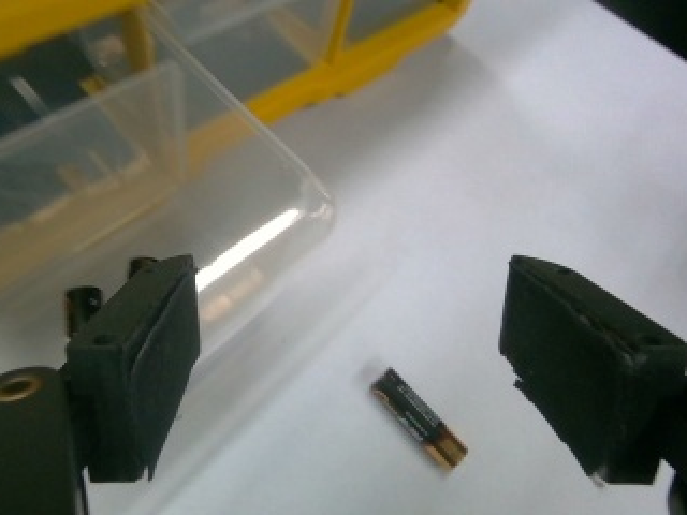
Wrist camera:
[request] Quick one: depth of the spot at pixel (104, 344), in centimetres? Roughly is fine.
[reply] roughly 6 centimetres
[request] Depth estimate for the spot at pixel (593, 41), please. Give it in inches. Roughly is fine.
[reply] roughly 16 inches
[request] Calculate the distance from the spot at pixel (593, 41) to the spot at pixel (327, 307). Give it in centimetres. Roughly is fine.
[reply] roughly 35 centimetres
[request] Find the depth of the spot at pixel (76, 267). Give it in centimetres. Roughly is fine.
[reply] roughly 21 centimetres
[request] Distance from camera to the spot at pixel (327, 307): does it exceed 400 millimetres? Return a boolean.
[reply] false
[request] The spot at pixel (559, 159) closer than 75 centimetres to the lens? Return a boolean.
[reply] true
